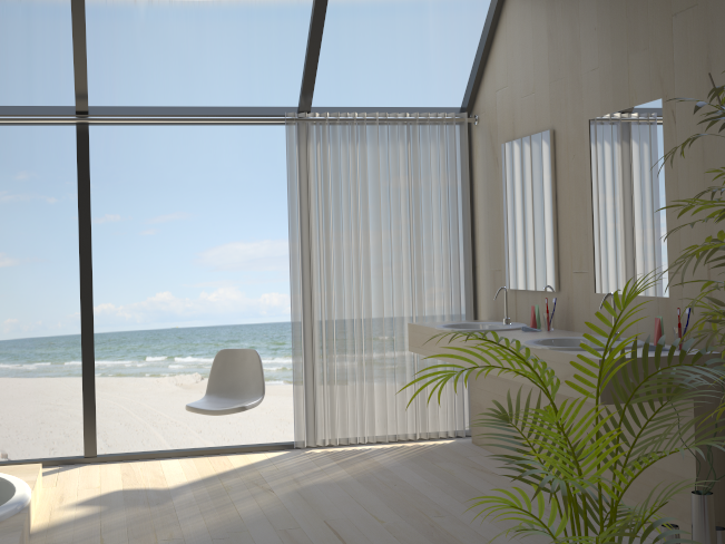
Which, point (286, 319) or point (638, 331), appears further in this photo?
point (286, 319)

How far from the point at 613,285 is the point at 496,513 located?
1213mm

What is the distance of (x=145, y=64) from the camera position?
1597 centimetres

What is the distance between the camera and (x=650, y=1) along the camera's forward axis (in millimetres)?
4391

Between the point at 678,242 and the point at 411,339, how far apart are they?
86.9 inches

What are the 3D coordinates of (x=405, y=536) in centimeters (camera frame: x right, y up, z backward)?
(18, -112, -426)

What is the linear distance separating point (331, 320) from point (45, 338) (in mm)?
10626

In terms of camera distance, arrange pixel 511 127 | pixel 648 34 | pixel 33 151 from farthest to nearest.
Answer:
1. pixel 33 151
2. pixel 511 127
3. pixel 648 34

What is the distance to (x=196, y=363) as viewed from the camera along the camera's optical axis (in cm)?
1618

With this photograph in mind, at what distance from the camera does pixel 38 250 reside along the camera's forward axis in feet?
50.8

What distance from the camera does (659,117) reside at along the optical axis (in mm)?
4371

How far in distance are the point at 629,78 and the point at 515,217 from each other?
140 centimetres

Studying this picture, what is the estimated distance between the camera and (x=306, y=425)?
6163mm

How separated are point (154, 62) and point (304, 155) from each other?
35.2ft

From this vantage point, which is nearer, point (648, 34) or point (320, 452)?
point (648, 34)

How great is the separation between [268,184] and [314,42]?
10.5 meters

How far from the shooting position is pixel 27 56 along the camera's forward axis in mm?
15404

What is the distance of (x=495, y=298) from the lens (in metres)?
5.66

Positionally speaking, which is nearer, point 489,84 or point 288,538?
point 288,538

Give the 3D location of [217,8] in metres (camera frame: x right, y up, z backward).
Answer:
(-2.41, 4.38, -16.17)

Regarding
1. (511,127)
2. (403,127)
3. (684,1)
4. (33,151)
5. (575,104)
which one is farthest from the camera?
(33,151)

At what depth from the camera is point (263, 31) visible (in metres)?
16.3

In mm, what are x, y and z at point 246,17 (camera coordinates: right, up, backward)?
(-1931, 4246, -16234)
